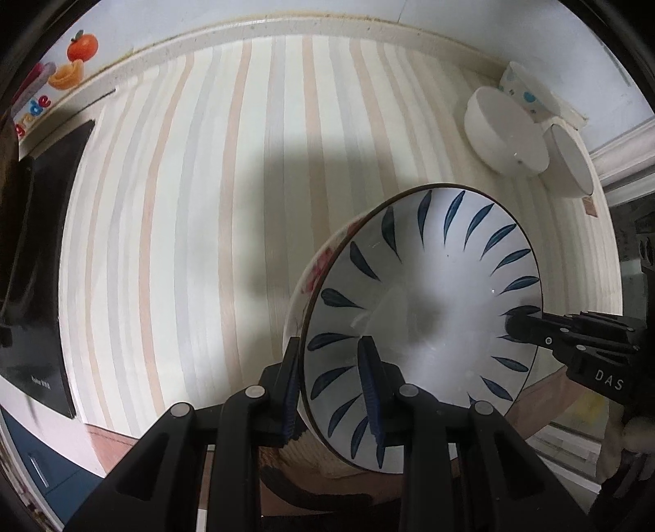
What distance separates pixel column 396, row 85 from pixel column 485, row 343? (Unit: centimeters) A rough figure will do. Roughly 28 cm.
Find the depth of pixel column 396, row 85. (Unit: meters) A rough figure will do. Roughly 0.22 m.
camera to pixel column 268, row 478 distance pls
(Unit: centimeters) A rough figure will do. Roughly 16 cm.
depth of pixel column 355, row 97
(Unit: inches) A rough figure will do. Roughly 8 in.
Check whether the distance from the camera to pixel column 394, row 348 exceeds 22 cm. Nope.
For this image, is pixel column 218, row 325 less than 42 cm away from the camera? Yep.
